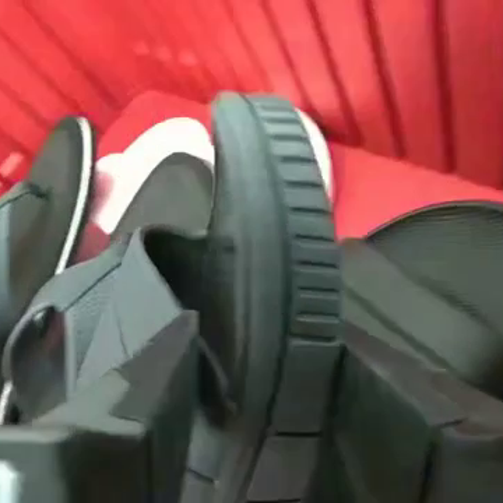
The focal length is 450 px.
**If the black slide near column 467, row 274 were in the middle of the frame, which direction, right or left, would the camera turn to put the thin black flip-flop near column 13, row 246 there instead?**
Left.

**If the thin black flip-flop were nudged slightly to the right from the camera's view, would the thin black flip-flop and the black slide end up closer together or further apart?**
Closer together.

